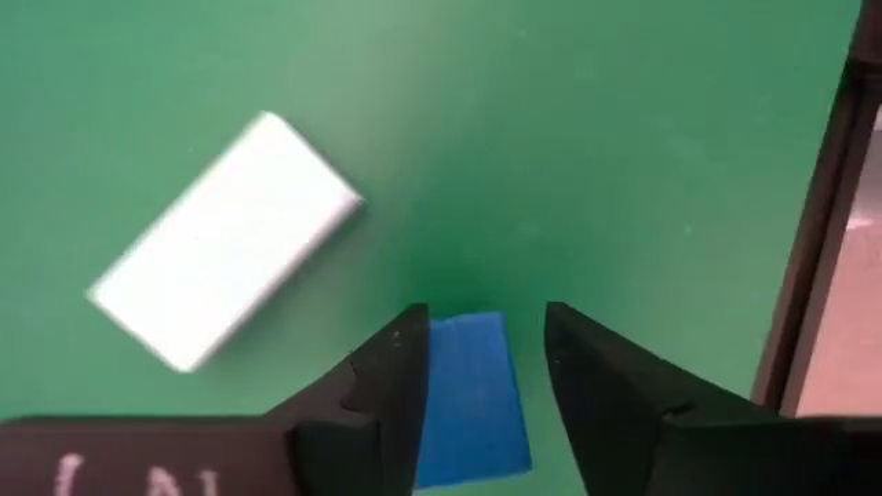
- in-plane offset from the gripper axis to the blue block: Left: 0.003 meters, down: 0.009 meters.
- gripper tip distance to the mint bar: 0.064 meters.
